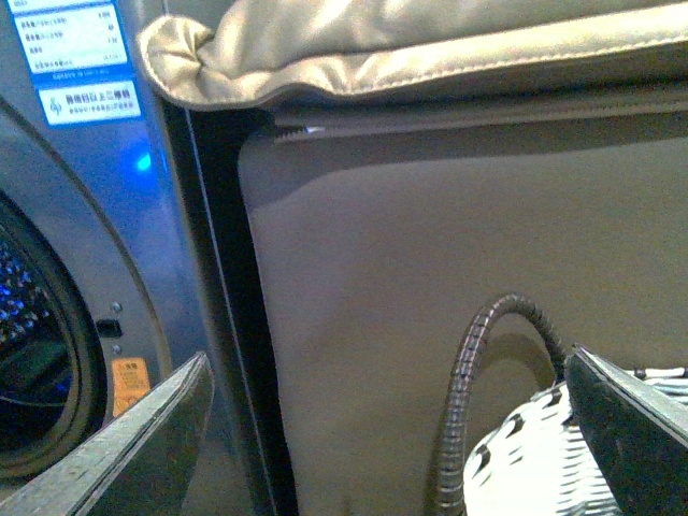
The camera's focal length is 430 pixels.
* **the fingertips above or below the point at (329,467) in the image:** above
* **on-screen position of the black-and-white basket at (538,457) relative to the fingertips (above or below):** below
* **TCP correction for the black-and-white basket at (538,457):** right 11.4cm; down 17.0cm
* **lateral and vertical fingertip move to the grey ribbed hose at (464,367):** right 4.7cm; down 7.0cm
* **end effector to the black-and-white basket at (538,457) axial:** 9.5cm
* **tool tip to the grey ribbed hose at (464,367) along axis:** 7.1cm
